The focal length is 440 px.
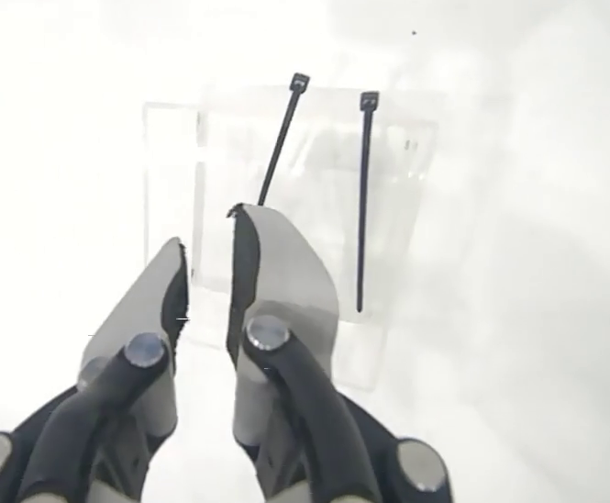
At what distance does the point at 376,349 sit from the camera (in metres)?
0.20

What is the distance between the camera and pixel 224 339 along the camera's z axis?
208 mm

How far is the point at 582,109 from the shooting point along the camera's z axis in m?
0.15

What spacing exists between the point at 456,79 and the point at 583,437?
149 mm

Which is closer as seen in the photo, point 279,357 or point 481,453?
point 279,357

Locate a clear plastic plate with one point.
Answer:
(406, 149)

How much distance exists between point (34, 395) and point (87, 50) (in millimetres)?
227

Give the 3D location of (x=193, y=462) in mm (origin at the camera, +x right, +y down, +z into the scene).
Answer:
(-67, 126, 241)

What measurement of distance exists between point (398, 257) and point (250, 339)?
4.20 inches

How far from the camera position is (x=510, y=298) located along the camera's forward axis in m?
0.18

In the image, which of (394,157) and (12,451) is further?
(394,157)

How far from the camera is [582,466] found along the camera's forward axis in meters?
0.20

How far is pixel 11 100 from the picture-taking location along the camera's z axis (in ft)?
0.59

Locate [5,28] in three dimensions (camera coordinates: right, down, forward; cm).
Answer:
(-14.1, -10.7, 16.7)

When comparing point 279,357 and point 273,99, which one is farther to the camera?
point 273,99

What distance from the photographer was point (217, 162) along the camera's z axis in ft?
0.58

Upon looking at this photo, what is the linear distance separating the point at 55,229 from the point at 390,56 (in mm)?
180

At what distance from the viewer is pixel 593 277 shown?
0.17 meters
